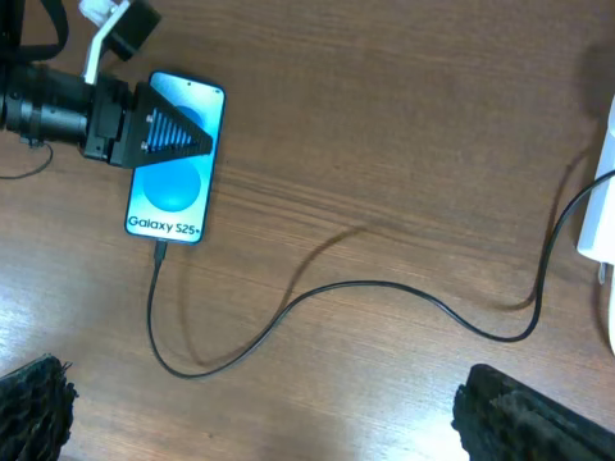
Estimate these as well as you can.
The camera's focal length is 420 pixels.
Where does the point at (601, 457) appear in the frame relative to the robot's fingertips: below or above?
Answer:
Below
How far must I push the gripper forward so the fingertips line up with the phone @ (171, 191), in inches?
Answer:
12.4 in
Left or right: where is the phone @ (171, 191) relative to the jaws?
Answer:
Left
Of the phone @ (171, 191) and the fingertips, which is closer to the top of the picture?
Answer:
The phone @ (171, 191)
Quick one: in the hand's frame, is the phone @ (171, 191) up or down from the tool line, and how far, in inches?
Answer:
2.5 in down
